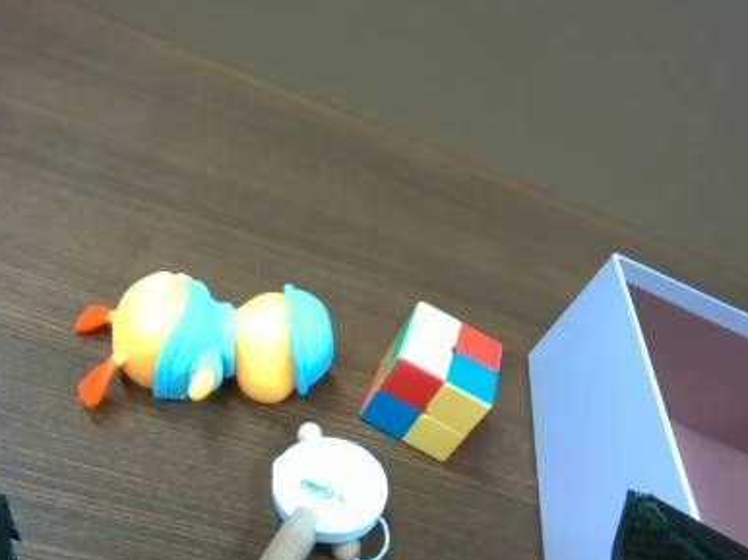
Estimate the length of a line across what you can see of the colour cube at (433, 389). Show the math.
True size ≈ 6.6 cm
Edge pixels: (406, 441), (467, 326)
Size in the image = √((467 - 406)² + (441 - 326)²) = 130 px
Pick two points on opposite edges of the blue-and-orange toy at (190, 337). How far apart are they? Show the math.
True size ≈ 9.8 cm
Edge pixels: (113, 339), (332, 334)
Size in the image = √((332 - 113)² + (339 - 334)²) = 219 px
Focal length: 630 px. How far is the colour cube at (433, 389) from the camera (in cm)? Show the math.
Distance = focal length · true size / size in the image = 630 · 6.6 / 130 = 32.0 cm
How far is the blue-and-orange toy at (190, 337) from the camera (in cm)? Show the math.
Distance = focal length · true size / size in the image = 630 · 9.8 / 219 = 28.2 cm
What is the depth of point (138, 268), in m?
0.349
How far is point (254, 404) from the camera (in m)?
0.308
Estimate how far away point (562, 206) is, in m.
0.623
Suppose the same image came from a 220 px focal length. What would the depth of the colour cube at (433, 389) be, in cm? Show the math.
Distance = focal length · true size / size in the image = 220 · 6.6 / 130 = 11.2 cm
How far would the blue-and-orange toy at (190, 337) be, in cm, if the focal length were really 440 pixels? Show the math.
Distance = focal length · true size / size in the image = 440 · 9.8 / 219 = 19.7 cm
